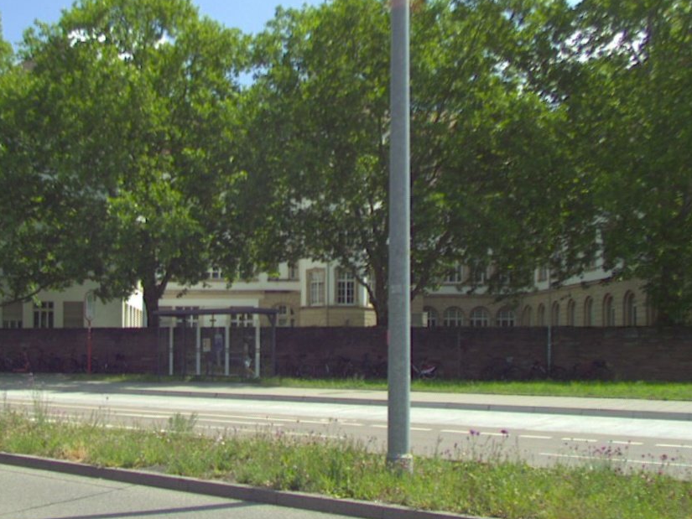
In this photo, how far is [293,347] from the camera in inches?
1473

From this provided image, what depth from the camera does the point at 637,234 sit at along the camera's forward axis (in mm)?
32320

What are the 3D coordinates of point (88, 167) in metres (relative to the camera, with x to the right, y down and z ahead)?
(-10.58, -3.77, 33.55)

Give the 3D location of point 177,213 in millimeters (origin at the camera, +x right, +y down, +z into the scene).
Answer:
(-6581, -1805, 32339)

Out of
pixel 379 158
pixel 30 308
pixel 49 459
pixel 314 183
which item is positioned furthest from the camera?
pixel 30 308

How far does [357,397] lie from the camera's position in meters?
23.2

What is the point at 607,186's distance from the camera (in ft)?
118

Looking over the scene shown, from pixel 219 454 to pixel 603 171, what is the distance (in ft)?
87.4

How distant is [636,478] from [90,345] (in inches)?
1148

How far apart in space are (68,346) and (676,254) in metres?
26.5

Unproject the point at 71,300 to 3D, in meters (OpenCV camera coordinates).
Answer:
(-17.46, 2.46, 51.42)

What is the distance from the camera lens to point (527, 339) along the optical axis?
3677 cm

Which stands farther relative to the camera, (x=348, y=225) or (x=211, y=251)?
(x=211, y=251)

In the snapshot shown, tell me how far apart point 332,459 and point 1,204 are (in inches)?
1138

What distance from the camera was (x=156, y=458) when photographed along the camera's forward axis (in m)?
8.53

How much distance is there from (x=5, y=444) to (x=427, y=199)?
2236cm

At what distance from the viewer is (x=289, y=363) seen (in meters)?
37.3

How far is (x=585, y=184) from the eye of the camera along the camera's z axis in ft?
112

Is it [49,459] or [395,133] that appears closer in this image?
[395,133]

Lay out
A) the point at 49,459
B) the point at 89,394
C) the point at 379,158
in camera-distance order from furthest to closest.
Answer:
1. the point at 379,158
2. the point at 89,394
3. the point at 49,459

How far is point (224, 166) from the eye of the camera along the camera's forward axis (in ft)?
113

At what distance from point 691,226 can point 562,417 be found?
2078 cm

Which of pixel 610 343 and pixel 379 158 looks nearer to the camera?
pixel 610 343
